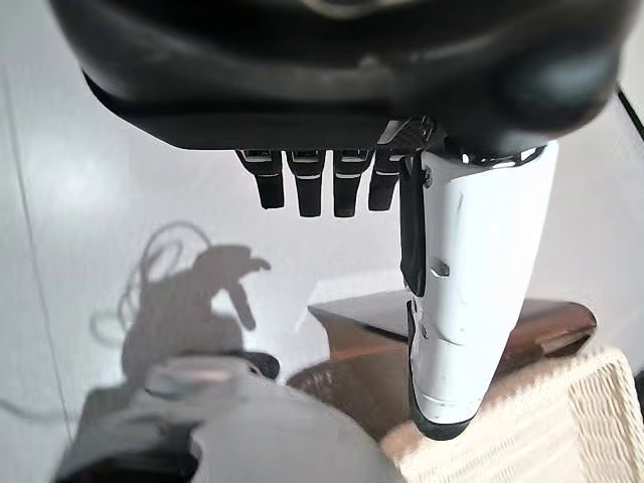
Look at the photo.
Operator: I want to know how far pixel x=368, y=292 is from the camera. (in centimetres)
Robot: 73.1 centimetres.
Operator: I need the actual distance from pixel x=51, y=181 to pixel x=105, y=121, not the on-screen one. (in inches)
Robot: 5.7 inches.
